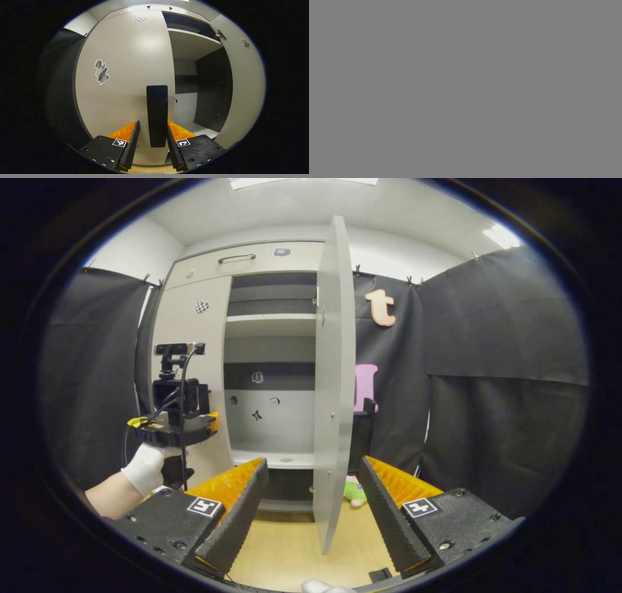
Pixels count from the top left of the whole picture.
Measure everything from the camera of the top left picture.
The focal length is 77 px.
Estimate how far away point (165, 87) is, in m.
0.11
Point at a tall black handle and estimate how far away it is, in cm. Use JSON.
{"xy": [156, 116], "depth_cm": 10.9}
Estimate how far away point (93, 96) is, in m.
0.13
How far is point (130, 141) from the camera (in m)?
0.07
